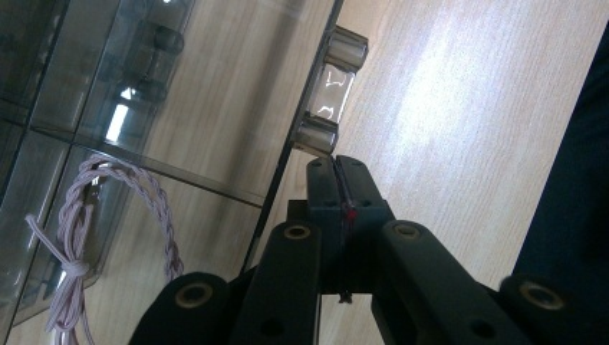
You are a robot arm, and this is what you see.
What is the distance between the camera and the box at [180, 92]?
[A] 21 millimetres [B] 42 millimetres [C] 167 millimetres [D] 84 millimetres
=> [C] 167 millimetres
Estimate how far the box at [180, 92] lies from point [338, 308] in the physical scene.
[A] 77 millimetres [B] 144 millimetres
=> [B] 144 millimetres
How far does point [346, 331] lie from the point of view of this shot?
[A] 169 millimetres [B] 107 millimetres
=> [A] 169 millimetres
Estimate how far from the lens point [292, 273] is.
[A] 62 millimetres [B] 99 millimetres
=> [A] 62 millimetres
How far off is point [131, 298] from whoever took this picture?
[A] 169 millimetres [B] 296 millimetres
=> [A] 169 millimetres
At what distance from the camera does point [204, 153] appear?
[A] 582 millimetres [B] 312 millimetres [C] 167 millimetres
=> [C] 167 millimetres
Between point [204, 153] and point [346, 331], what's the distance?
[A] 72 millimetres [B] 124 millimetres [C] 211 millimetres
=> [B] 124 millimetres
